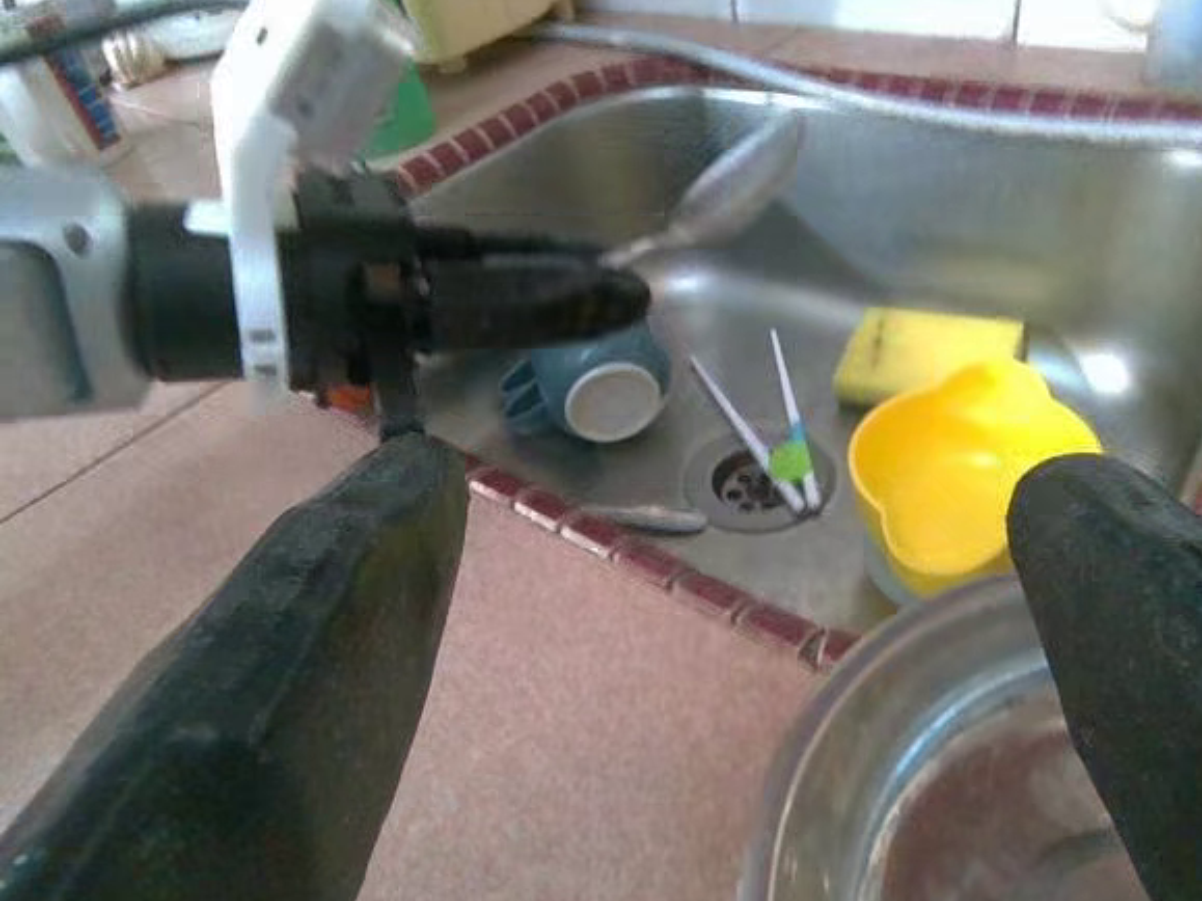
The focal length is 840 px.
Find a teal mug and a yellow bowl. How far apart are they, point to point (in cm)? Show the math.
Teal mug: at (596, 391), depth ≈ 45.4 cm
Yellow bowl: at (939, 457), depth ≈ 39.2 cm
Gap in the image plane ≈ 16.9 cm
Depth gap = 45.4 − 39.2 = 6.2 cm
Straight-line distance = √(gap in the image plane² + depth gap²) = √(16.9² + 6.2²) = 18.0 cm
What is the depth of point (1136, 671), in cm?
7.4
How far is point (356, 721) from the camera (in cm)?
6.8
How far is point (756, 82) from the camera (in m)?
0.48
